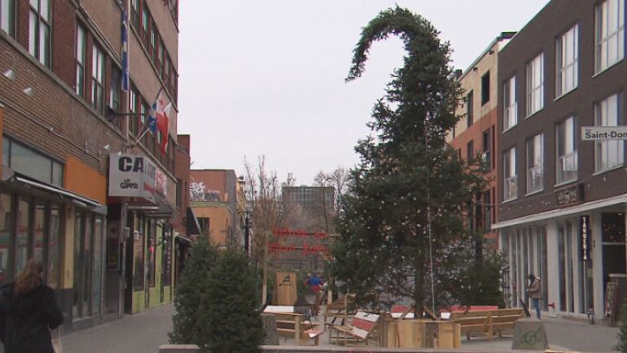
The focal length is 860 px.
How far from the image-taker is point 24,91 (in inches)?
617

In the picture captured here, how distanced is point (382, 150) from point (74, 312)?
11135 mm

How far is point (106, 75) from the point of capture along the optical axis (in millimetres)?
24215

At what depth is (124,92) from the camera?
26.8 meters

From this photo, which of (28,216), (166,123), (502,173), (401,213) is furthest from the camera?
(502,173)

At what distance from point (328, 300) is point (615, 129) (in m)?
19.6

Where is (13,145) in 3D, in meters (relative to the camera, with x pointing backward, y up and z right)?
(-15.34, 0.56, -5.33)

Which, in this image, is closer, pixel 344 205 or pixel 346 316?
pixel 344 205

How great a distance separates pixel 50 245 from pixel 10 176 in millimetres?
4510

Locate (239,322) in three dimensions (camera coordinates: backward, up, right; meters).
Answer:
(-10.04, -1.70, -0.87)

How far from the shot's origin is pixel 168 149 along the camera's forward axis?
3899 centimetres

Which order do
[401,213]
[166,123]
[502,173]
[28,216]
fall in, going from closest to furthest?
1. [401,213]
2. [28,216]
3. [166,123]
4. [502,173]

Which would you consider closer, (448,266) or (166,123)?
(448,266)

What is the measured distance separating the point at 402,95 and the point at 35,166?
25.1ft

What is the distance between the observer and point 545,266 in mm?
33465

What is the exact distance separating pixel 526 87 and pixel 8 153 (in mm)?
25273

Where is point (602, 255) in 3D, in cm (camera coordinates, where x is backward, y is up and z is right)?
(-2709, -247, 908)

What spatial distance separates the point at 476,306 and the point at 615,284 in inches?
253

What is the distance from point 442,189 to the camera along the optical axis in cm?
1304

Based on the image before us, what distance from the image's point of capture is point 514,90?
3819 centimetres

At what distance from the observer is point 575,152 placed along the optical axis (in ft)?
96.7

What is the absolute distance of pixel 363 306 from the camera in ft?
44.1

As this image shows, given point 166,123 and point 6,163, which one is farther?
point 166,123
